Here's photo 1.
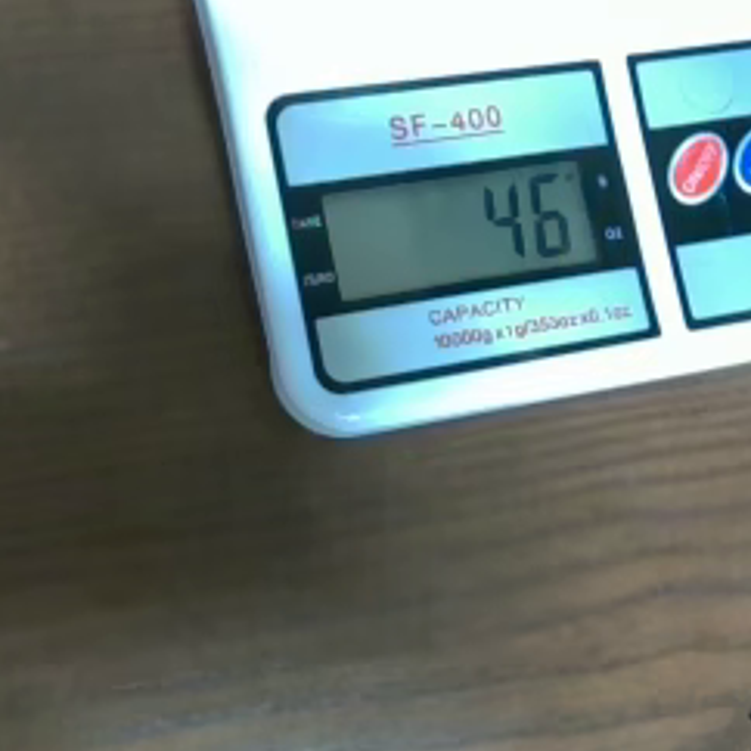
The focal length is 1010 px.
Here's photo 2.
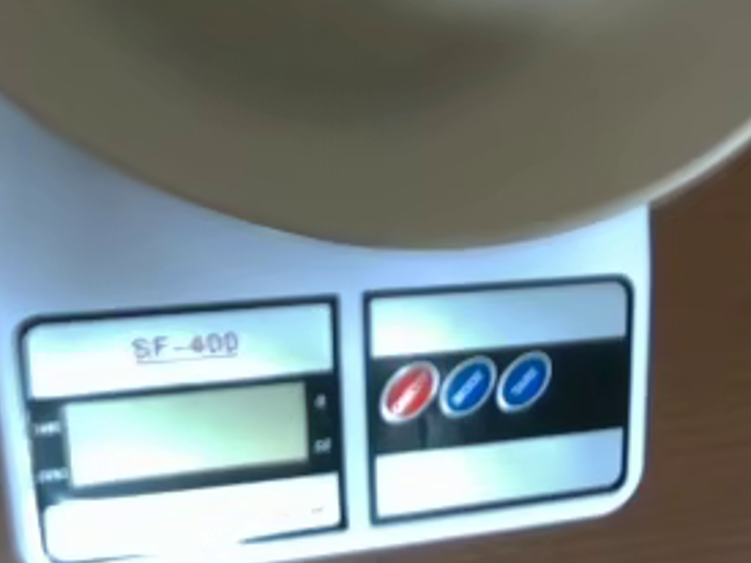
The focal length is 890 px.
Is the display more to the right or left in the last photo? left
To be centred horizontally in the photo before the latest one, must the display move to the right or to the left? left
